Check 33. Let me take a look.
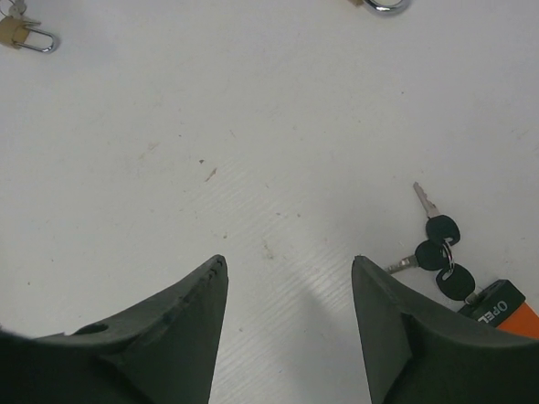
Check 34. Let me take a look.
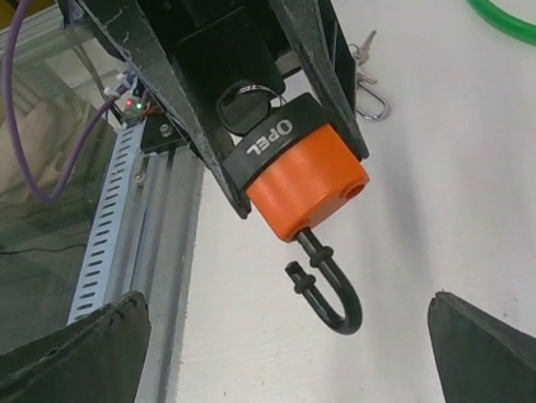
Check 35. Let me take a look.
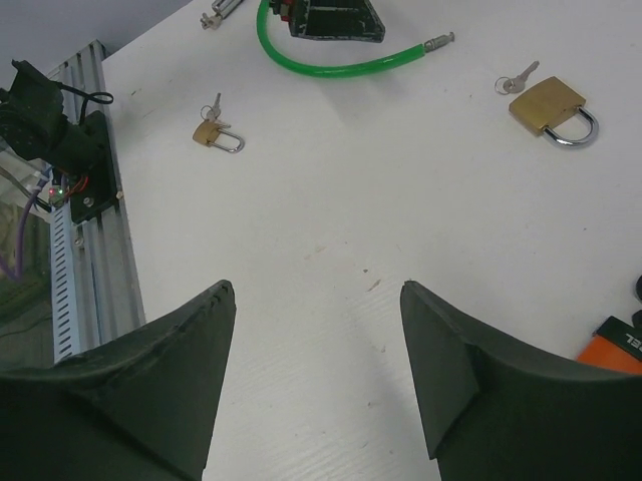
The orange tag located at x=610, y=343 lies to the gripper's right.
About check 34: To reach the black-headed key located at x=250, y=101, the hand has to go left.
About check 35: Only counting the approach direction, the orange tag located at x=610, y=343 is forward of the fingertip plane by 0.030 m.
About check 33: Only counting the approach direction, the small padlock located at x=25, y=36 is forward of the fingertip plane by 0.321 m.
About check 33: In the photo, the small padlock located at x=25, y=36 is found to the left of the gripper.
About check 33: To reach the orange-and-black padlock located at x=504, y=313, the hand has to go right.
